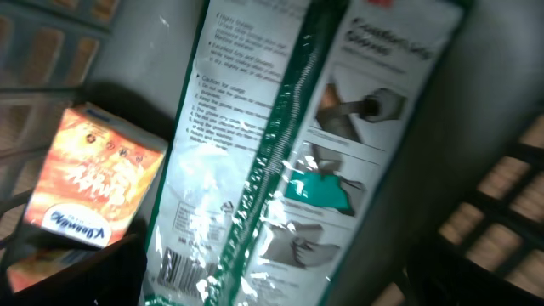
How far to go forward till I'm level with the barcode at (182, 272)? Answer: Around 0.067 m forward.
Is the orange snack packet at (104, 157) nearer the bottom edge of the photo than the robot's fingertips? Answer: No.
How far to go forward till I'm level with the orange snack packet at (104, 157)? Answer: Around 0.063 m forward.
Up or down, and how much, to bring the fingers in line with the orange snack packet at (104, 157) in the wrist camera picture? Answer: 0.004 m up.
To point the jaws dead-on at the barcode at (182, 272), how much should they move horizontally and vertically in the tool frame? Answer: 0.065 m left and 0.089 m down to line up with the barcode at (182, 272).
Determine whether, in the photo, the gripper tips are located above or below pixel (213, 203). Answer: The gripper tips appear below pixel (213, 203) in the photo.
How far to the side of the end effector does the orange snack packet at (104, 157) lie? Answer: Around 0.092 m left.
